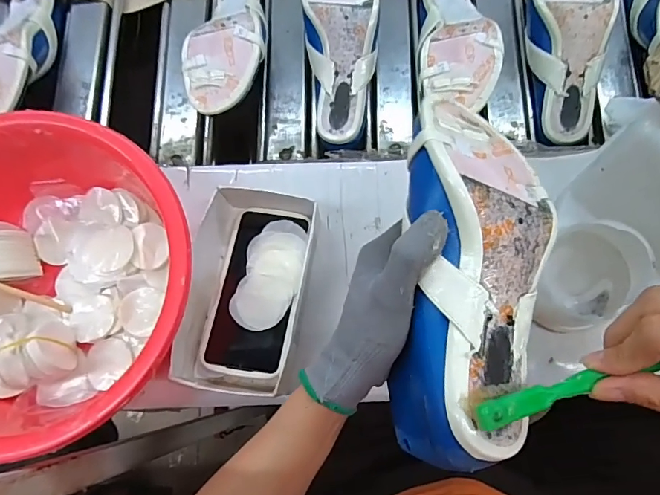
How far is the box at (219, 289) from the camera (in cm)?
43.4
